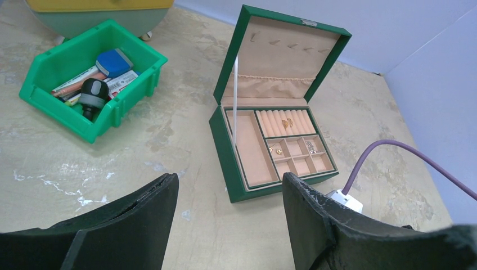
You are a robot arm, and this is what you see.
Lateral offset direction of the green jewelry box seen at column 285, row 48 relative to the TCP: left or right? right
How far to go forward till I'm level with the green jewelry box seen at column 285, row 48 (cm)? Round it. Leave out the unit. 33
